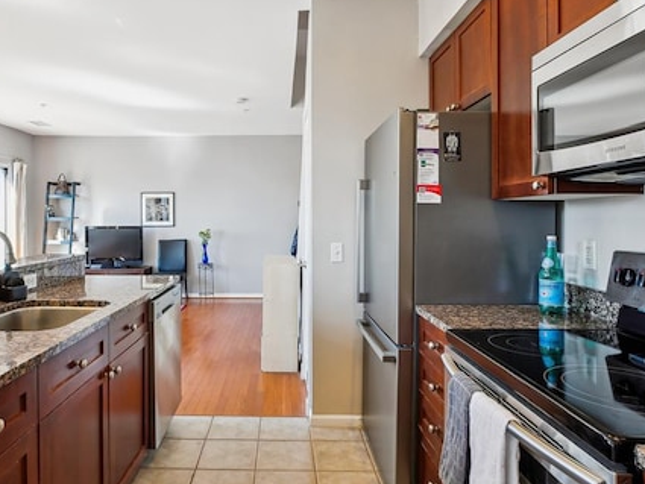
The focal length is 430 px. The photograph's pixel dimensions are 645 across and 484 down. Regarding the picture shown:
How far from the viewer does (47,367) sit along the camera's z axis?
1212 mm

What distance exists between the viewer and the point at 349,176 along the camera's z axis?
2.67m

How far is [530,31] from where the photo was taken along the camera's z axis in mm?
1672

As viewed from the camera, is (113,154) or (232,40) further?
(113,154)

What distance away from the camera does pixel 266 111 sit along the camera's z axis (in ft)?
18.6

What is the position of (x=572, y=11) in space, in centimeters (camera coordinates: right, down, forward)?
(78, -73, 145)

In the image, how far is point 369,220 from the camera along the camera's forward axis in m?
2.43

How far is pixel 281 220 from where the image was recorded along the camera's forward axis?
7.28 m

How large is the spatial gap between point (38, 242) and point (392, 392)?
23.9 feet

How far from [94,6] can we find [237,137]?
4.46m

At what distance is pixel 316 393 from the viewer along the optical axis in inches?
106

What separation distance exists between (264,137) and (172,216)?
6.75 ft

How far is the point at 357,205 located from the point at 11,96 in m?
4.59

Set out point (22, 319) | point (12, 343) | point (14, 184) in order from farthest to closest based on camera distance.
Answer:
point (14, 184) → point (22, 319) → point (12, 343)

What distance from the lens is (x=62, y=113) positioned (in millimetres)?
5438

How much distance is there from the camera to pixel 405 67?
2714 millimetres

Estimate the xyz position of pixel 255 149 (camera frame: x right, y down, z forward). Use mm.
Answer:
(-1147, -1565, 7197)

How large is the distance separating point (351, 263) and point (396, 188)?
33.5 inches

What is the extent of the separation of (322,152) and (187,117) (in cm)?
391

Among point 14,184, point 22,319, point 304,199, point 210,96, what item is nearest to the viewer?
point 22,319

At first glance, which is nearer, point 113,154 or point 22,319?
point 22,319

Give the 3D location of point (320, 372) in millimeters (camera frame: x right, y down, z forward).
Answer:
(-22, 792, 2693)

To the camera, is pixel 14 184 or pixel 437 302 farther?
pixel 14 184
